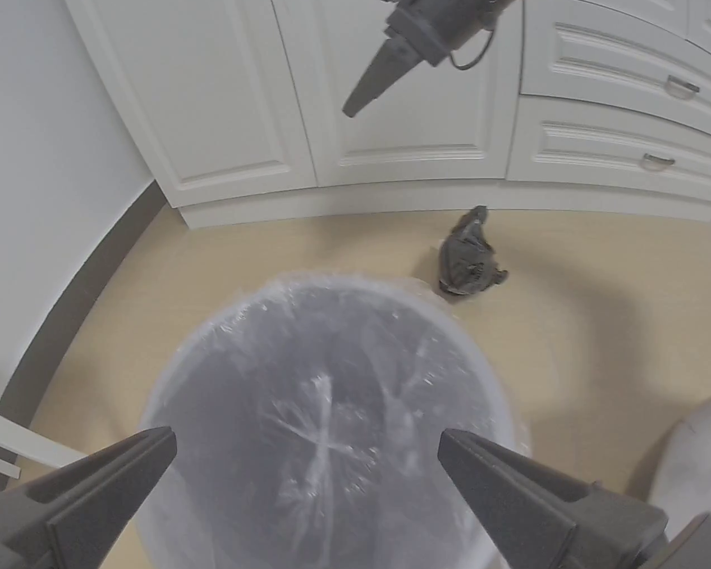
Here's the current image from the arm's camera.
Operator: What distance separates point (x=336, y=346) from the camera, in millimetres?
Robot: 247 millimetres
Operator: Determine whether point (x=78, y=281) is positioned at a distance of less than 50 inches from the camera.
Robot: Yes
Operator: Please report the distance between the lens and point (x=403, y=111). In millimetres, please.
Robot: 488 millimetres
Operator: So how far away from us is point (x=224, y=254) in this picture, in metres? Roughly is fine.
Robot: 0.64 metres
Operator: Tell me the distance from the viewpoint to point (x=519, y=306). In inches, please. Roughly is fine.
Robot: 19 inches
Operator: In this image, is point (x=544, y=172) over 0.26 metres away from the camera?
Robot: Yes
